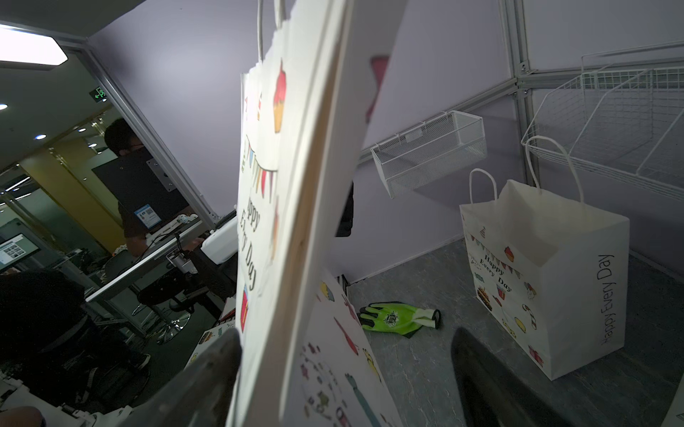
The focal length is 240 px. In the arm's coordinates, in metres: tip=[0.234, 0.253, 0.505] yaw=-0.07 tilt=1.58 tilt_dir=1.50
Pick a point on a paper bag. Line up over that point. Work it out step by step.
Paper bag: at (295, 221)
Going straight down, the gripper lands at: (345, 344)
Offset right in the picture: about 0.010 m, after correcting for the viewing angle (in raw pixels, the point is left of the landing spot)
Offset up in the picture: about -0.006 m, after correcting for the viewing angle (in raw pixels, the point is above the landing spot)
Picture right, in the arm's axes = (cos(yaw), sin(yaw)) = (cos(-0.07), sin(-0.07)) = (0.998, -0.070)
Picture up, in the arm's axes = (-sin(yaw), cos(yaw)) = (0.070, 0.998)
Move = offset right * picture right + offset up * picture up = 0.010 * (0.998, -0.070) + (-0.006) * (0.070, 0.998) = (0.010, -0.007) m
New position = tip + move = (0.234, 0.253) + (0.010, -0.007) = (0.244, 0.246) m
Distance to move = sqrt(0.010^2 + (-0.007)^2) = 0.012 m
Lined up to begin with (within 0.02 m)? 0.012 < 0.02, so yes
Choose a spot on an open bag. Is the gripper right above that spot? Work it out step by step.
Open bag: at (543, 281)
Going straight down, the gripper lands at: (345, 344)
Offset right in the picture: about 0.196 m
Offset up in the picture: about 0.204 m
Picture right, in the arm's axes = (cos(yaw), sin(yaw)) = (cos(-0.07), sin(-0.07)) = (0.998, -0.070)
Picture up, in the arm's axes = (-sin(yaw), cos(yaw)) = (0.070, 0.998)
Move = offset right * picture right + offset up * picture up = 0.196 * (0.998, -0.070) + 0.204 * (0.070, 0.998) = (0.210, 0.190) m
New position = tip + move = (0.234, 0.253) + (0.210, 0.190) = (0.444, 0.443) m
Distance to move = sqrt(0.210^2 + 0.190^2) = 0.283 m
Lined up (within 0.02 m)? 0.283 >= 0.02, so no
